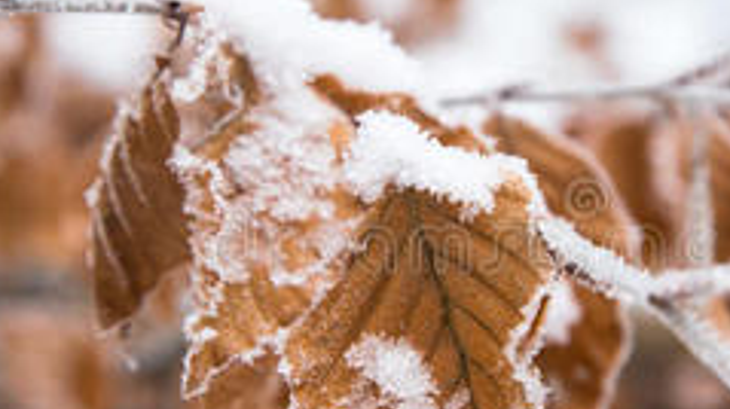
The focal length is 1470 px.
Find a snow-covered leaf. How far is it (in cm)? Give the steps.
Location: (135, 206)
Edges: (120, 322), (163, 62)
Apparent span = √((163 - 120)² + (322 - 62)²) = 264 px
Actual span ≈ 4.1 cm
Distance = focal length · actual span / apparent span = 1470 · 4.1 / 264 = 22.8 cm
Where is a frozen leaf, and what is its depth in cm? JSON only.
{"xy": [435, 380], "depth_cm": 19.8}
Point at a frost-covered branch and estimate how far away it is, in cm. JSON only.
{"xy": [685, 93], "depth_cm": 25.3}
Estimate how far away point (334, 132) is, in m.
0.206
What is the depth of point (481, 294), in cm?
19.6
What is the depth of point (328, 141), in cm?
20.4
